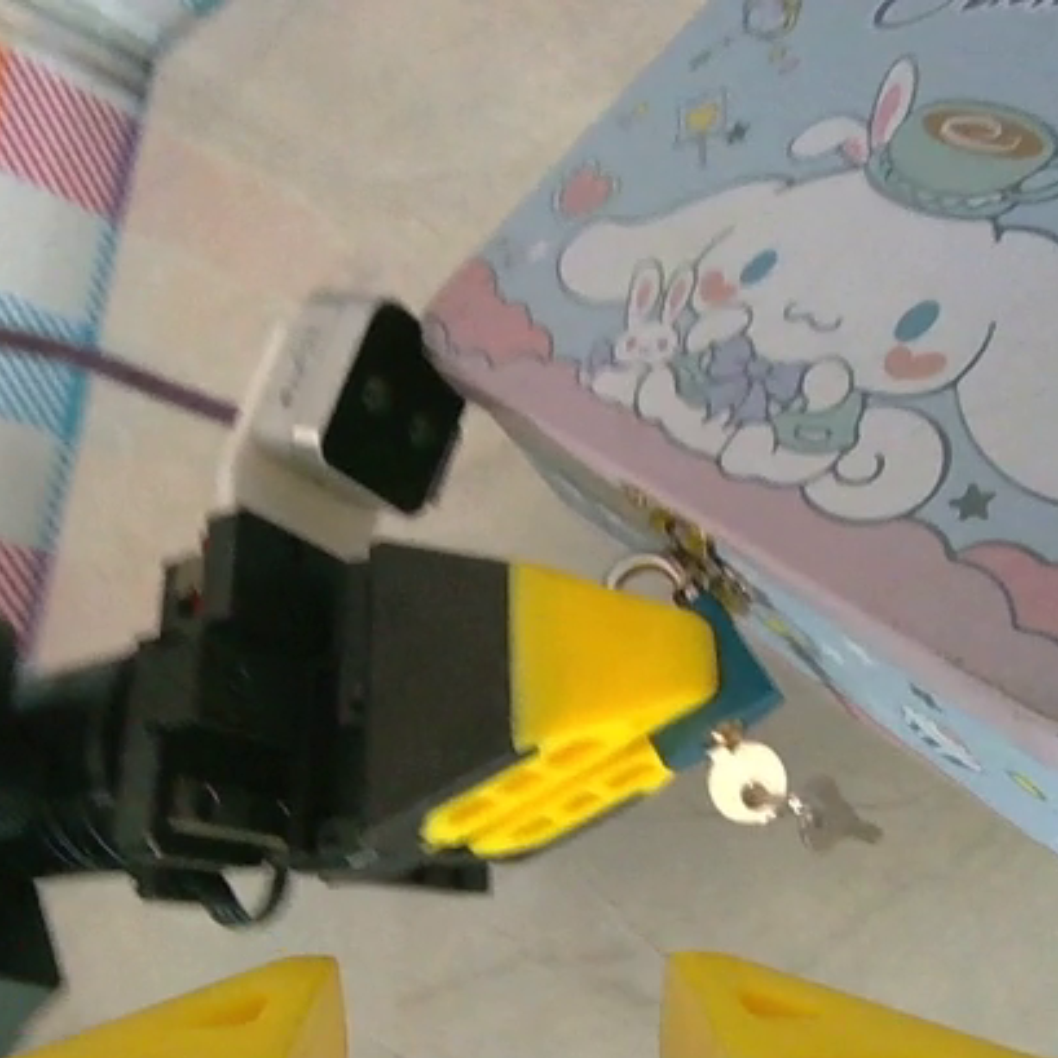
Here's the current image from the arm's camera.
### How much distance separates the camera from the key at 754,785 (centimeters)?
17.7 centimeters

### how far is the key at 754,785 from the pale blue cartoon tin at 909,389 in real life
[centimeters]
7.0 centimeters

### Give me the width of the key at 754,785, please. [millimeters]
13 millimeters

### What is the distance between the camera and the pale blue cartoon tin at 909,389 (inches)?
6.1 inches

